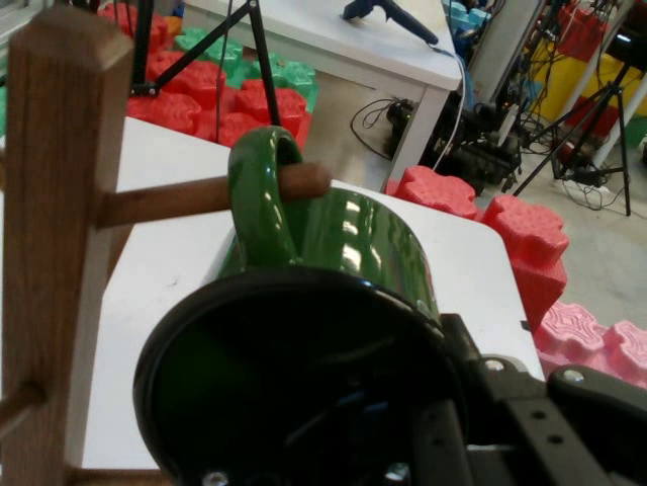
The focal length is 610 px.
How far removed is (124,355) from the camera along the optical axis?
1.547ft

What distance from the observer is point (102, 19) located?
0.479ft

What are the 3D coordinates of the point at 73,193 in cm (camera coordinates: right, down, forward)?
(-6.3, -1.2, 15.4)

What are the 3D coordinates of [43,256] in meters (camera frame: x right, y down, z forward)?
(-0.075, 0.004, 0.165)

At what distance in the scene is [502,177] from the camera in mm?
2186

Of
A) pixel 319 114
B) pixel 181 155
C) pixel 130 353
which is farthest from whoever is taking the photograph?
pixel 319 114

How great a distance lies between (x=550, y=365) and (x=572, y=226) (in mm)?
1484

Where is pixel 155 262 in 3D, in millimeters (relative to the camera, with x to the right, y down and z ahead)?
(-156, 19, 568)

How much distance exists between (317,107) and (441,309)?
2.08 meters

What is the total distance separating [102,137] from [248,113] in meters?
0.93

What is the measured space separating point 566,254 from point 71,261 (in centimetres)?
223.7

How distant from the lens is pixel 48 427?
20.4 centimetres

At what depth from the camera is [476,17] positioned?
313.1cm

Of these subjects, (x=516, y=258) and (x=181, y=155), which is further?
(x=516, y=258)

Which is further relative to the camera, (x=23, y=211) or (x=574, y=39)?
(x=574, y=39)

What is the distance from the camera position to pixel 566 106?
328.6 centimetres

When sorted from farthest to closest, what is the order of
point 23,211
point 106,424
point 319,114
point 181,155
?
1. point 319,114
2. point 181,155
3. point 106,424
4. point 23,211

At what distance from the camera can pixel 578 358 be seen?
3.485 feet

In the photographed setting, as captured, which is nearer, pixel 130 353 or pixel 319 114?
pixel 130 353

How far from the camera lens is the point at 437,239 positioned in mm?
756

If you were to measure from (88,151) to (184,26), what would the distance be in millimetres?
1227

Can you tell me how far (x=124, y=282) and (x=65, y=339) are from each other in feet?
1.21

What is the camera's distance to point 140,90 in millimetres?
954
